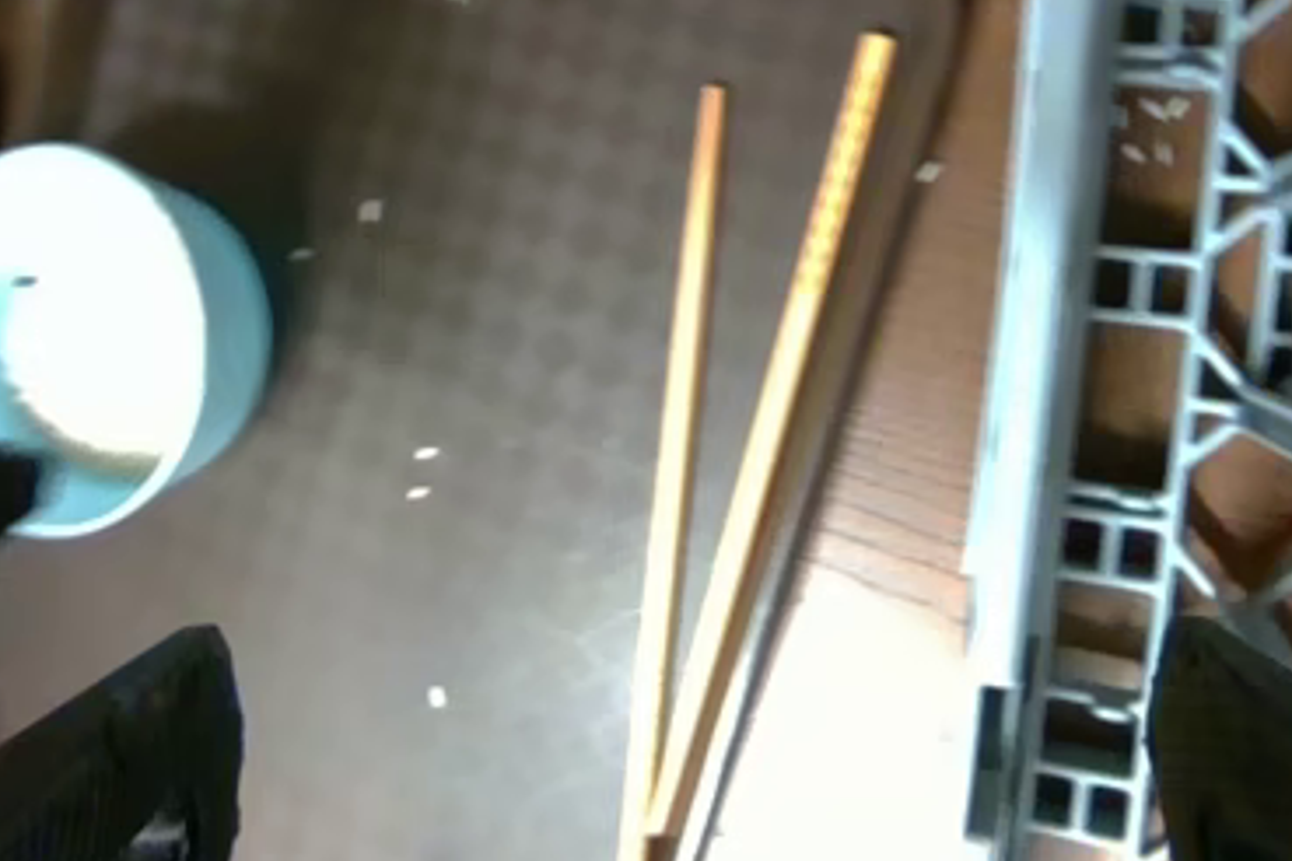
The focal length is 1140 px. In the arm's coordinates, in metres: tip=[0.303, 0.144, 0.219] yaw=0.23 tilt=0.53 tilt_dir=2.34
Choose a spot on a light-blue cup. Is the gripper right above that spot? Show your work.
Light-blue cup: pixel (40, 204)
Going straight down, the gripper lands at: (945, 446)
Error right in the picture ≈ -0.287 m
Error up in the picture ≈ 0.070 m
Picture right, in the arm's axes = (cos(yaw), sin(yaw)) = (cos(0.23), sin(0.23)) = (0.974, 0.228)
Picture up, in the arm's axes = (-sin(yaw), cos(yaw)) = (-0.228, 0.974)
Move = error right * picture right + error up * picture up = -0.287 * (0.974, 0.228) + 0.070 * (-0.228, 0.974) = (-0.295, 0.003) m
New position = tip + move = (0.303, 0.144) + (-0.295, 0.003) = (0.008, 0.147) m
Length of the move = sqrt((-0.295)^2 + 0.003^2) = 0.295 m
Lined up (within 0.02 m)? 0.295 >= 0.02, so no
